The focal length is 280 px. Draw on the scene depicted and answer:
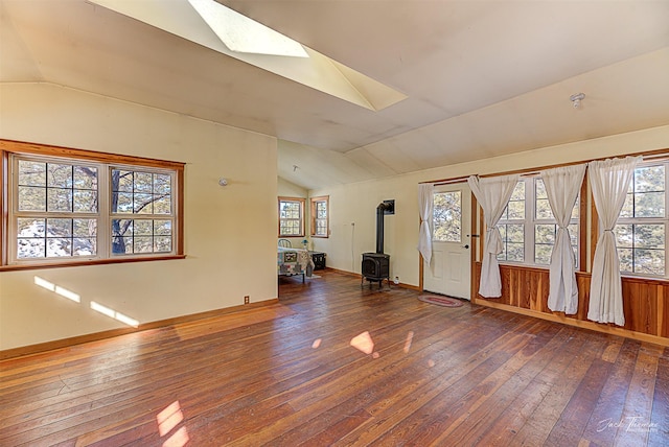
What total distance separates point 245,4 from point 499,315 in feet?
15.4

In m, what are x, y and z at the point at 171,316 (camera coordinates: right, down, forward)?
(-2.12, 1.22, 3.59)

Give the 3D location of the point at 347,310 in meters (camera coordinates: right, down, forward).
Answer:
(0.20, 1.34, 4.23)

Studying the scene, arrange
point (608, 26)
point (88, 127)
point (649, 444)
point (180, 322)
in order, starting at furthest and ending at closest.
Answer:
1. point (180, 322)
2. point (88, 127)
3. point (608, 26)
4. point (649, 444)

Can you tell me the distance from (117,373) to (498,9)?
416cm

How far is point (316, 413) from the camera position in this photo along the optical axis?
76.4 inches

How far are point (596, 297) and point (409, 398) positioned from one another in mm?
3003

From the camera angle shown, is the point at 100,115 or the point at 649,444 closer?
the point at 649,444

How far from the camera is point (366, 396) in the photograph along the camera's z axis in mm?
2123

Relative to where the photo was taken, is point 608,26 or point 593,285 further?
point 593,285

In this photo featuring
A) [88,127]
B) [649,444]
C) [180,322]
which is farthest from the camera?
[180,322]

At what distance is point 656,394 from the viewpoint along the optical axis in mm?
2176

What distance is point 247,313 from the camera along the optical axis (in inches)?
160

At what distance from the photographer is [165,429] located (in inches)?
69.9

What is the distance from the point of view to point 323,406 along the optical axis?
2.00 m

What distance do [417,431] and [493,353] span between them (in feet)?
5.11

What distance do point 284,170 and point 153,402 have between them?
21.3 ft

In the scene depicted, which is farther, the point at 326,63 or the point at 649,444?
the point at 326,63

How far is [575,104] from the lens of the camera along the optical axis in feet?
9.95

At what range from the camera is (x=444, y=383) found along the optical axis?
2305 millimetres

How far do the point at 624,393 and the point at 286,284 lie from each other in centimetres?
516

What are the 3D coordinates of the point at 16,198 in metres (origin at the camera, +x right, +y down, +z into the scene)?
(-3.21, -0.25, 2.78)

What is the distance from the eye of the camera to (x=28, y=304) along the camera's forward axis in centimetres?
278
